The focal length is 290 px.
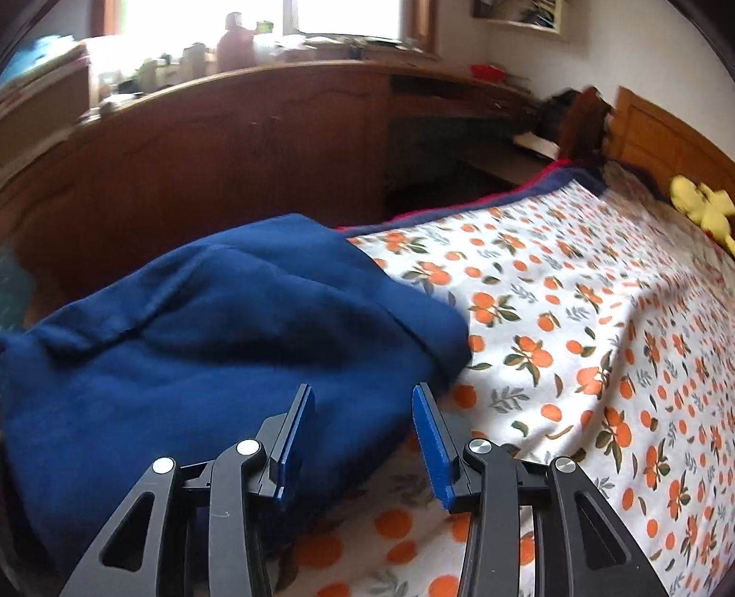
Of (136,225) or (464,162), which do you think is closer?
(136,225)

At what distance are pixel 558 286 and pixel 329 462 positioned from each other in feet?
1.138

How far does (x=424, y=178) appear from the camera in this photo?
1085 mm

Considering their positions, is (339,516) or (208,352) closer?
(339,516)

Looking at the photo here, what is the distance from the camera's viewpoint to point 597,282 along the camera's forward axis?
13.34 inches

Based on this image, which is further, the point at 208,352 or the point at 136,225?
the point at 136,225

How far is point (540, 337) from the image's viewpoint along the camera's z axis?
10.33 inches

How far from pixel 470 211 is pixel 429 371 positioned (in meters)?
0.372

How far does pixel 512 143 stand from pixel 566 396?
1.339 m

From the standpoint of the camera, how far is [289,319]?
0.185 meters

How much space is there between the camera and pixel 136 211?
20.05 inches

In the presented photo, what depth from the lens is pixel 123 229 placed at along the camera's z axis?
19.88 inches

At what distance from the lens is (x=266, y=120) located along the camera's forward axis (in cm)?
60.0

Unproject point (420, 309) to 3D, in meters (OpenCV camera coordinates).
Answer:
(0.039, 0.008, 0.213)

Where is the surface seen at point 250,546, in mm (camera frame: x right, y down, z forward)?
(-24, 49, 39)

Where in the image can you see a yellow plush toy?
(704, 208)

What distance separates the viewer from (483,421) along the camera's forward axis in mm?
193

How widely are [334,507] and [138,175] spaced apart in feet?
2.359
